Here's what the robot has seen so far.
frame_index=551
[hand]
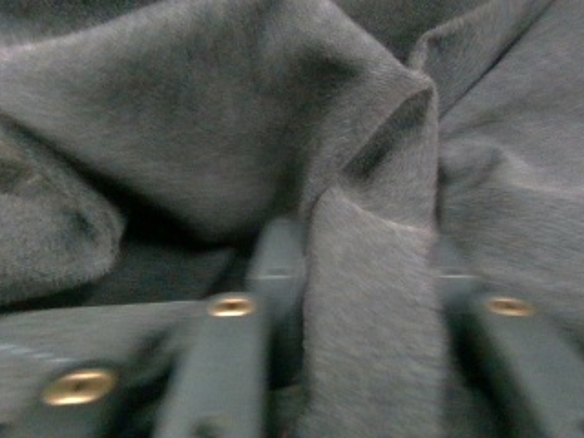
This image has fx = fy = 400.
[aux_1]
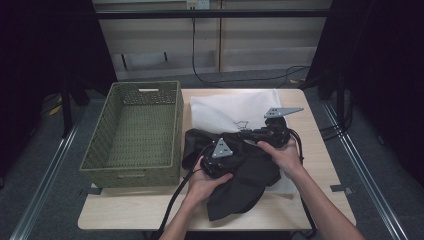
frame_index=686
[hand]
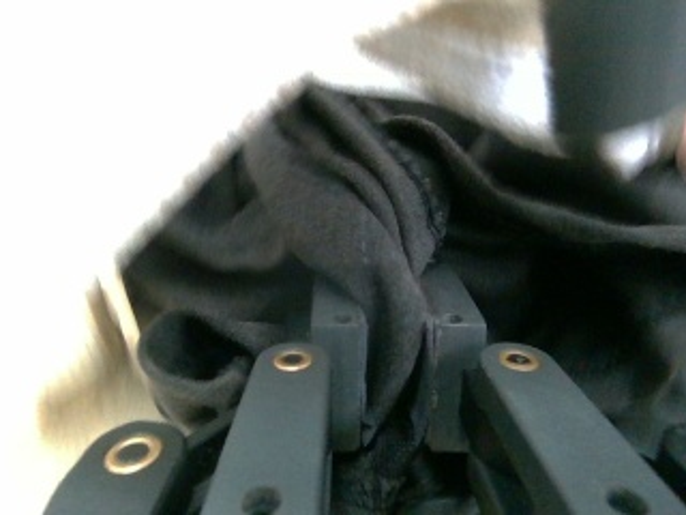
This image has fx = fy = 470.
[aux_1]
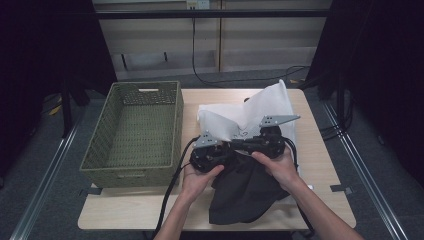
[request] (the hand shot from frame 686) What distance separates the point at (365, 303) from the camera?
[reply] 8.2 cm
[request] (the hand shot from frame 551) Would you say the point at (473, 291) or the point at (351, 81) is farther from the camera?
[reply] the point at (351, 81)
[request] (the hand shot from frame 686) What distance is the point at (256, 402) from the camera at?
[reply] 6.2 cm
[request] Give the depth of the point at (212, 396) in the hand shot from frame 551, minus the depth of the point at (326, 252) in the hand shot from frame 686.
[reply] -2.9 cm
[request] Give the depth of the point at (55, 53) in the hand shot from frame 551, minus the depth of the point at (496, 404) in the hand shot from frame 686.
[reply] 2.6 cm
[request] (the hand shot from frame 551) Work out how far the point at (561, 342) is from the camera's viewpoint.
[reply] 6.1 cm
